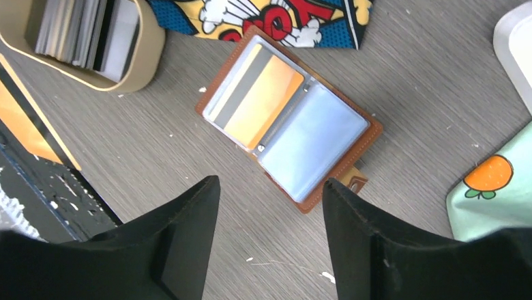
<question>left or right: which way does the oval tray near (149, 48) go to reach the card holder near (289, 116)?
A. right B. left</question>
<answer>A.</answer>
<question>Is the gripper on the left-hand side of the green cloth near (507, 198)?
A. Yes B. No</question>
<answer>A.</answer>
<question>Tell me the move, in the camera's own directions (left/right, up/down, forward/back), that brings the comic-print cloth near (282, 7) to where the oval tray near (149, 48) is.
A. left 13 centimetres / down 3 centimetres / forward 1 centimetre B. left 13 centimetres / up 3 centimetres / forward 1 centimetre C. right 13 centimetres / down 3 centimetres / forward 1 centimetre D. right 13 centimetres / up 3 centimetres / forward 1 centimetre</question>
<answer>A.</answer>
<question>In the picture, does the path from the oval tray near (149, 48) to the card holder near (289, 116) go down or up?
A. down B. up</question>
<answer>A.</answer>
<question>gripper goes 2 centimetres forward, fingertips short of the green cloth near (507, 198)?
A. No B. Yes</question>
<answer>B.</answer>
